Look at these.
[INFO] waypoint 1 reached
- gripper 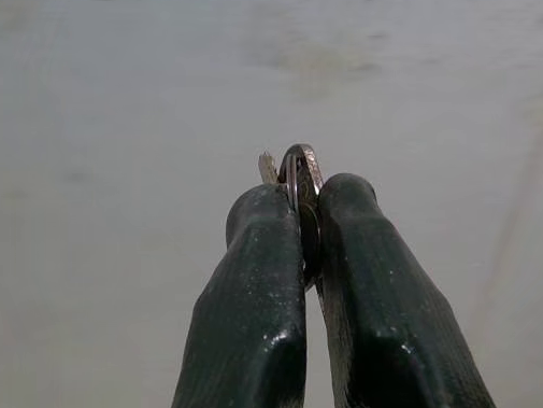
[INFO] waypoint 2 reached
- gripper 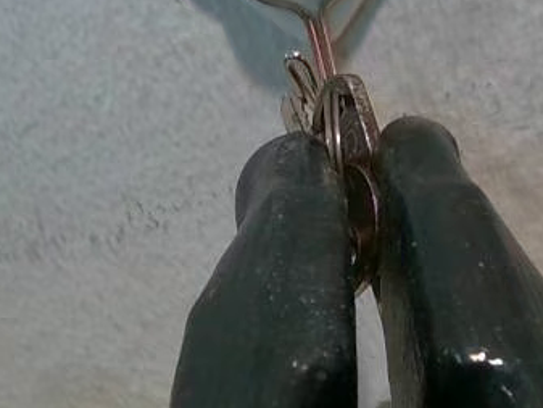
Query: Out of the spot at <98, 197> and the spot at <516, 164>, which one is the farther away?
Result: the spot at <98, 197>
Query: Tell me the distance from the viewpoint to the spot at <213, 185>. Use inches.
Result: 6.2 inches
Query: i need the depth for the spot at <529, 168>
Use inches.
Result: 5.0 inches
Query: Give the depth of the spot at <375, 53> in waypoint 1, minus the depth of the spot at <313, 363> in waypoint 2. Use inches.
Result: 12.1 inches
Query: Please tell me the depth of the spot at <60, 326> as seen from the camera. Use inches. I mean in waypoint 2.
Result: 7.8 inches
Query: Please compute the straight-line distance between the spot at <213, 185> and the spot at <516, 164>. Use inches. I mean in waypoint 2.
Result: 2.7 inches
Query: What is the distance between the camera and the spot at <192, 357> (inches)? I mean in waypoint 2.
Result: 2.5 inches
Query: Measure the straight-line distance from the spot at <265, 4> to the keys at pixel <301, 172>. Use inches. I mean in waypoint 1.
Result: 11.9 inches
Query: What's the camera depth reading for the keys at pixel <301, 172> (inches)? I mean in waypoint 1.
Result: 4.0 inches
